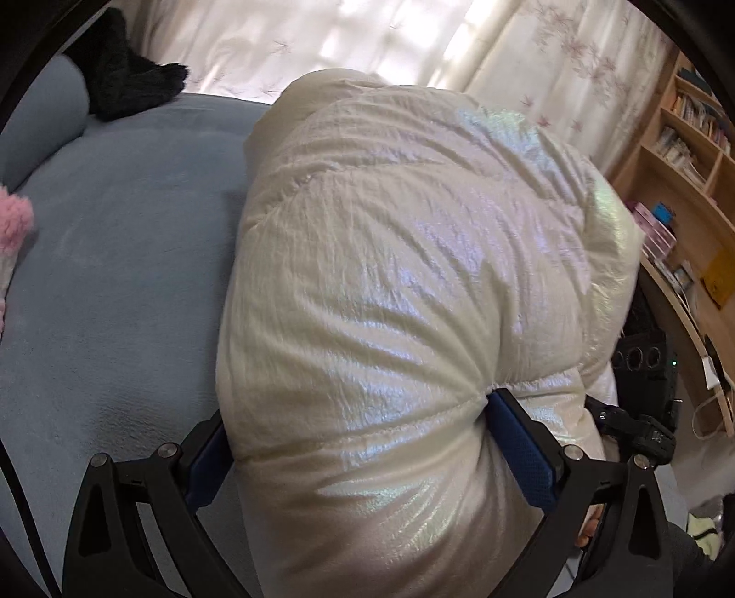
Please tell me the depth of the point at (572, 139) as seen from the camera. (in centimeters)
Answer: Its depth is about 80.4 centimeters.
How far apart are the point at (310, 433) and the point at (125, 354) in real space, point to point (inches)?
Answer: It comes to 4.8 inches.
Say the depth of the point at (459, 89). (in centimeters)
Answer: Roughly 71.7 centimeters from the viewpoint.
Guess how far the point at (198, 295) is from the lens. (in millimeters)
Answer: It's 153 millimeters away.
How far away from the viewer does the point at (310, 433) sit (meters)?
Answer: 0.067 meters.
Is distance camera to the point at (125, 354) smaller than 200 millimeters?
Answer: Yes.
